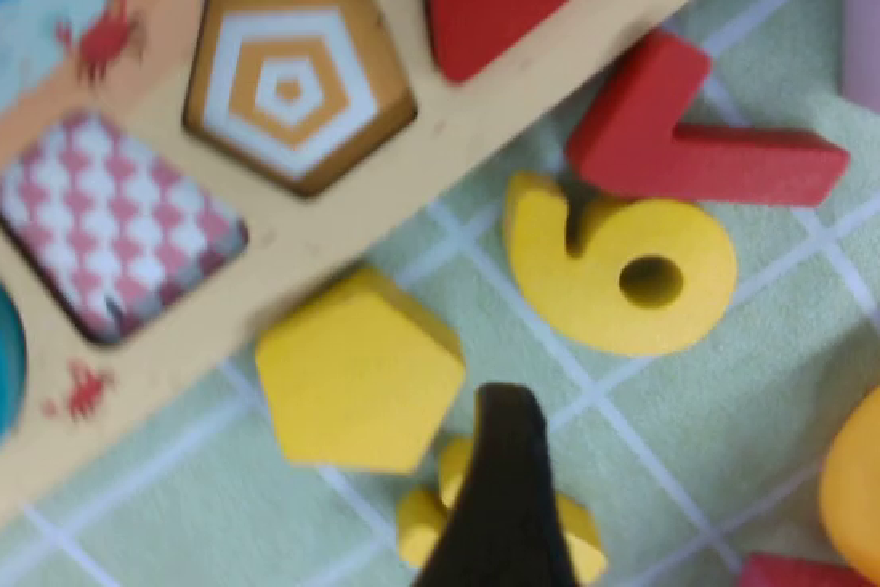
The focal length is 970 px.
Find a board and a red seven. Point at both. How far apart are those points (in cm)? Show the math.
Board: at (350, 210), depth ≈ 15.6 cm
Red seven: at (693, 138), depth ≈ 15.1 cm
Gap across the image ≈ 5.4 cm
Depth gap = 15.6 − 15.1 = 0.5 cm
Total distance = √(gap across the image² + depth gap²) = √(5.4² + 0.5²) = 5.4 cm
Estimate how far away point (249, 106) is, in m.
0.152
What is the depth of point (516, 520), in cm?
8.3
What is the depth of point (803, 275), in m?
0.169
